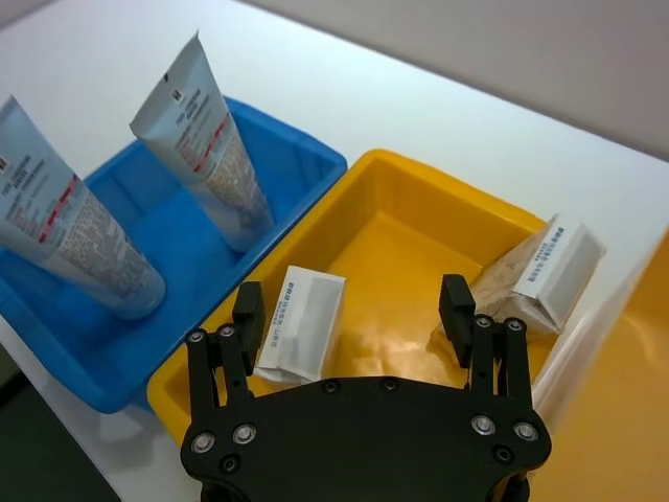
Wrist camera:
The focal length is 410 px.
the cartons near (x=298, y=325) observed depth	20.6 cm.
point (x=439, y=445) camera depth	10.4 cm.
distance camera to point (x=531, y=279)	20.9 cm.
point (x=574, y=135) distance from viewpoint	41.8 cm.
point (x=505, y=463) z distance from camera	10.3 cm.
